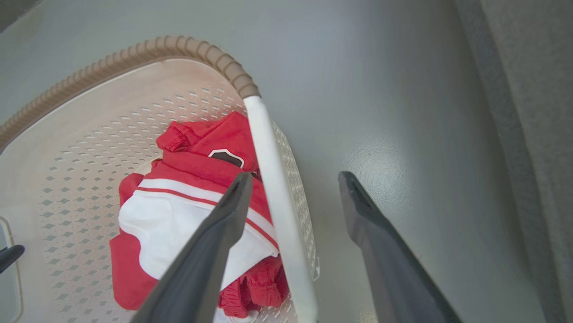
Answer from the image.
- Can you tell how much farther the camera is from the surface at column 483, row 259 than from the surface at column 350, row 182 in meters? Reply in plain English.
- 0.090 m farther.
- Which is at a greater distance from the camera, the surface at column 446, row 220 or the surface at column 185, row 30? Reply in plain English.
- That would be the surface at column 185, row 30.
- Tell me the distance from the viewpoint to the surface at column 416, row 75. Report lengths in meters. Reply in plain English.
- The camera is 0.210 m from the surface at column 416, row 75.
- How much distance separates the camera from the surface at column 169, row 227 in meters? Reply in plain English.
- It's 0.186 m away.
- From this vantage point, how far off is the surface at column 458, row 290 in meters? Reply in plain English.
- It's about 0.188 m away.
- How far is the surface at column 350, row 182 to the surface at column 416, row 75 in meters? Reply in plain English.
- Straight line: 0.177 m.
